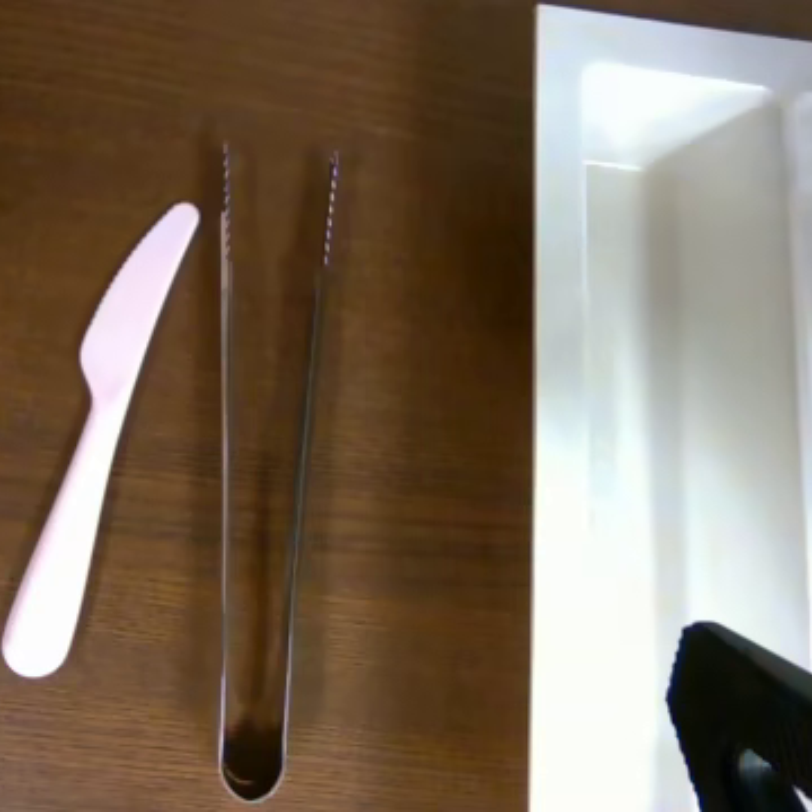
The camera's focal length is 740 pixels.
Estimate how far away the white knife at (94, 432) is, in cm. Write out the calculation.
True size: about 16.5 cm
Opposite edges: (21, 676), (158, 220)
Size in pixels = sqrt((158 - 21)^2 + (676 - 220)^2) = 476 px
Depth = focal length * true size / size in pixels = 740 * 16.5 / 476 = 25.7 cm
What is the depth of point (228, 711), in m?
0.246
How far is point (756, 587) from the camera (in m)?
0.243
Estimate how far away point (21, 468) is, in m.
0.252
